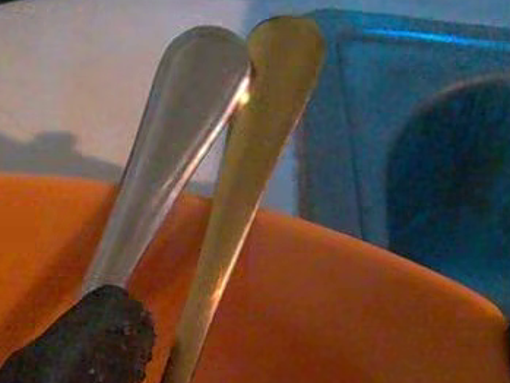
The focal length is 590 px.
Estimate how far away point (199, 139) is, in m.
0.109
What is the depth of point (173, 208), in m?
0.108
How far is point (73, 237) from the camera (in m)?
0.112
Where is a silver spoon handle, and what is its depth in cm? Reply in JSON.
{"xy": [170, 130], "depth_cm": 11.0}
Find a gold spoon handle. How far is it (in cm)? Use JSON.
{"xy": [241, 145], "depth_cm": 10.9}
